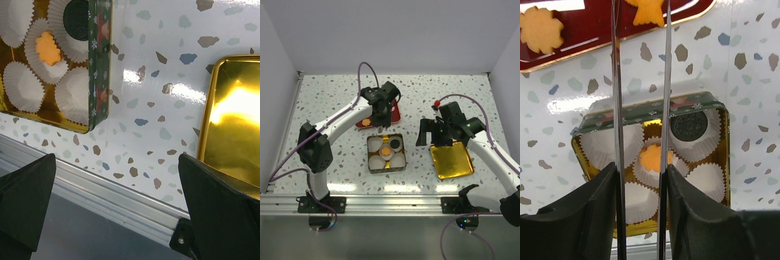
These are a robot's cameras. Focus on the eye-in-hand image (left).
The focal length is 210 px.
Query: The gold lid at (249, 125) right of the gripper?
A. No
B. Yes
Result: B.
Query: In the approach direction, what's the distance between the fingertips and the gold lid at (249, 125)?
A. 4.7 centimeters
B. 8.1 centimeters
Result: B.
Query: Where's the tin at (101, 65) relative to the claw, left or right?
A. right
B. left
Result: B.
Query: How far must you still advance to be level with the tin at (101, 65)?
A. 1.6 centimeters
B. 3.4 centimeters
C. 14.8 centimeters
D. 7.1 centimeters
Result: C.
